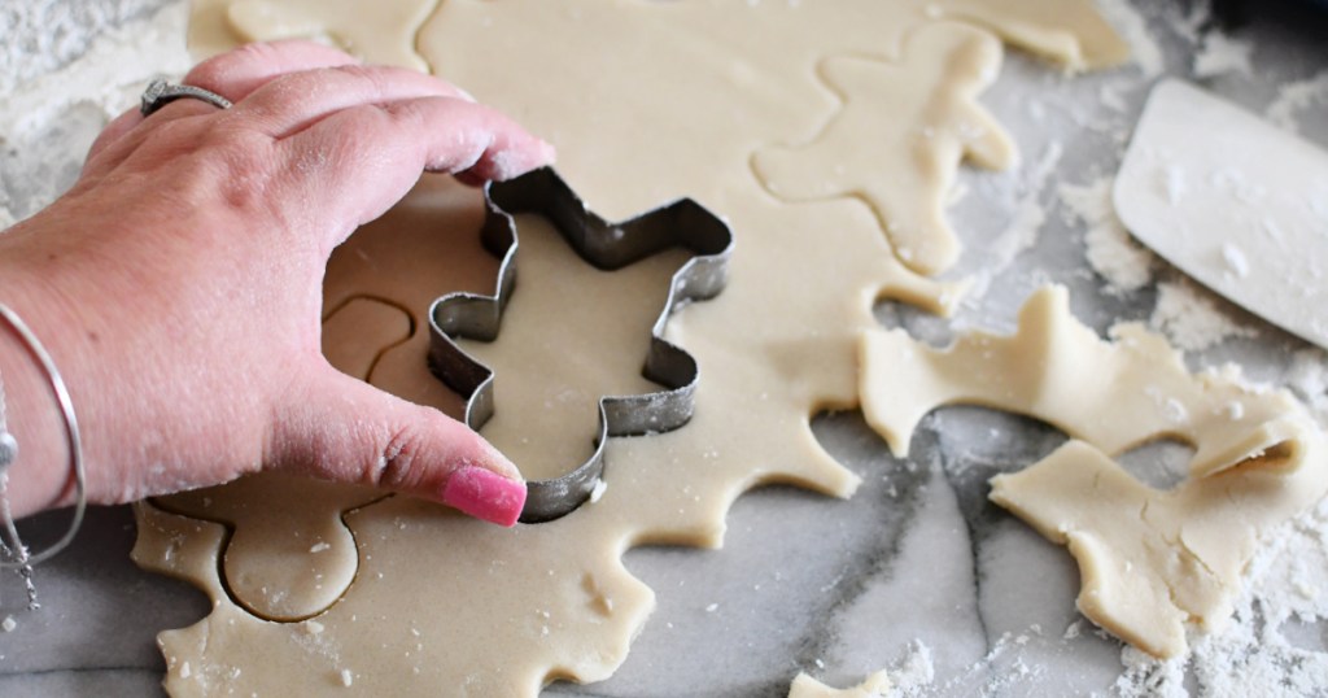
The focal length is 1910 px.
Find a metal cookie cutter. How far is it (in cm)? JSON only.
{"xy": [602, 256], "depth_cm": 42.3}
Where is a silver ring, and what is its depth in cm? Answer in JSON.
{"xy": [174, 94], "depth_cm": 39.6}
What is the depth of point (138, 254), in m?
0.350
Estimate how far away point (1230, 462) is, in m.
0.398
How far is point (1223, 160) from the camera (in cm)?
47.3
